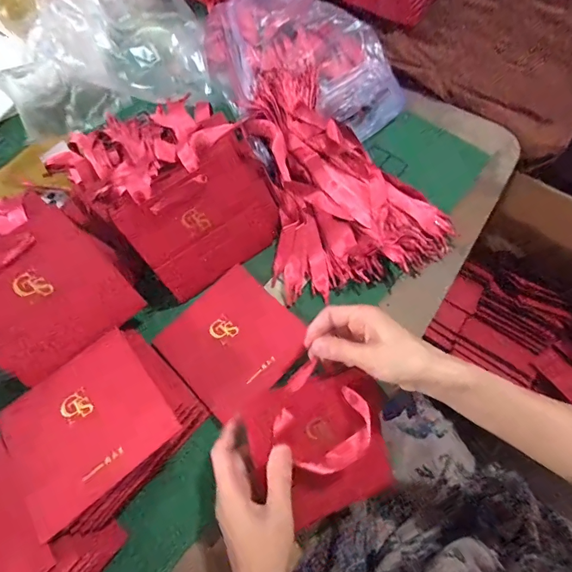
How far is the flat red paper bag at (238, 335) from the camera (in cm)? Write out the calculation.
Edge pixels: (188, 385), (278, 302)
Real size ≈ 14.4 cm
Size in the image = √((278 - 188)² + (385 - 302)²) = 122 px
Focal length ≈ 380 px
Distance = focal length × real size / size in the image = 380 × 14.4 / 122 = 44.9 cm
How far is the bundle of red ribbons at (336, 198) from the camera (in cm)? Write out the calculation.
Edge pixels: (281, 67), (326, 302)
Real size ≈ 31.3 cm
Size in the image = √((326 - 281)² + (302 - 67)²) = 239 px
Distance = focal length × real size / size in the image = 380 × 31.3 / 239 = 49.8 cm
